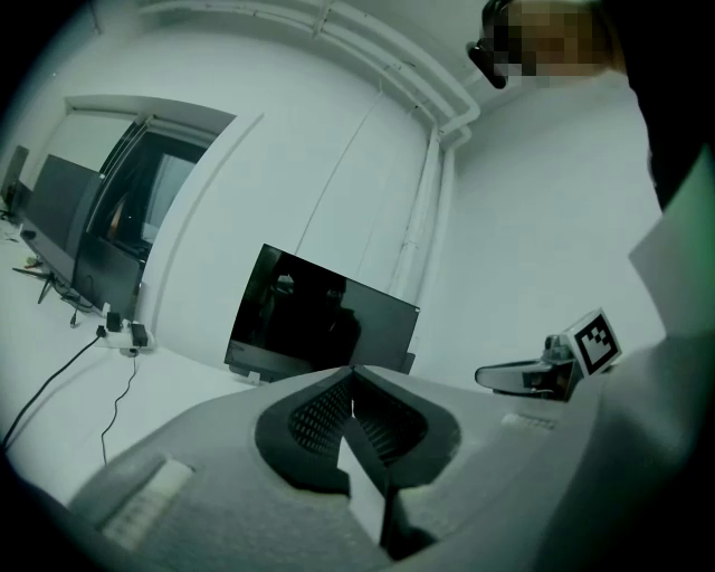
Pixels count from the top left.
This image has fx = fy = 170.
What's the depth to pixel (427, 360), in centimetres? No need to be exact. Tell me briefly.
100 centimeters, roughly.
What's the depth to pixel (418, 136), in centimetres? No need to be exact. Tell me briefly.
106 centimeters, roughly.
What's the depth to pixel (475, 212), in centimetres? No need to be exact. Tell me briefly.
105 centimeters, roughly.
